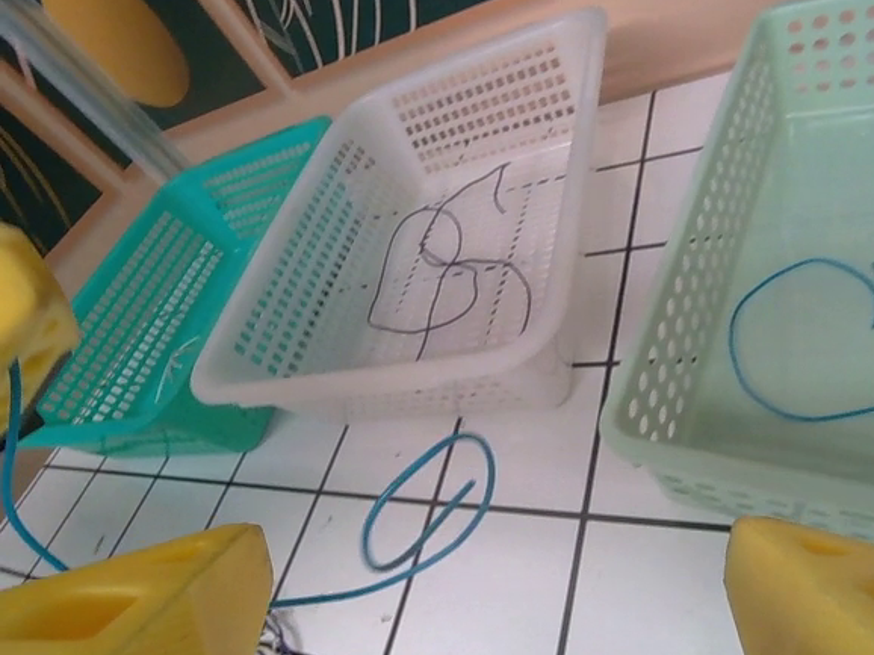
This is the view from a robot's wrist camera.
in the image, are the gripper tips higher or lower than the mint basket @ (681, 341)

lower

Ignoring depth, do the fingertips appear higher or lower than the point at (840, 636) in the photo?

higher

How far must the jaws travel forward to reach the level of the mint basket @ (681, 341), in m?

0.207

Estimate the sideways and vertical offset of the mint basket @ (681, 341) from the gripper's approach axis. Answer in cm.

10.0 right, 7.0 down

